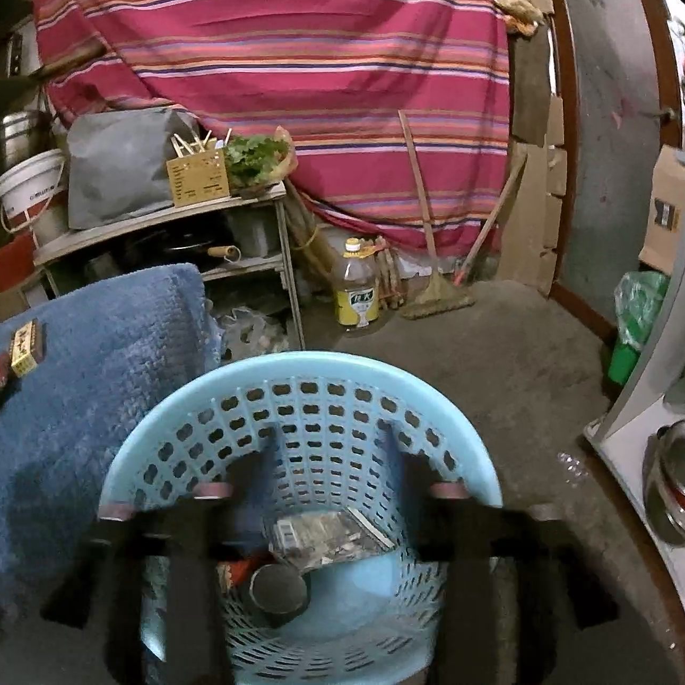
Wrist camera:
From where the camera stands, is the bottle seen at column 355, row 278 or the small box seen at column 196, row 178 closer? The small box
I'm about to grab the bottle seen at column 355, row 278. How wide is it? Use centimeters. Roughly 14.3 centimeters
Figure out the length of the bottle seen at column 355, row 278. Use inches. Roughly 12.7 inches
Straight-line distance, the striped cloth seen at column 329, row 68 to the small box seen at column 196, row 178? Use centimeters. Roughly 65.2 centimeters
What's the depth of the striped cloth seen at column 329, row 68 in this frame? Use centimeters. Roughly 83.9 centimeters
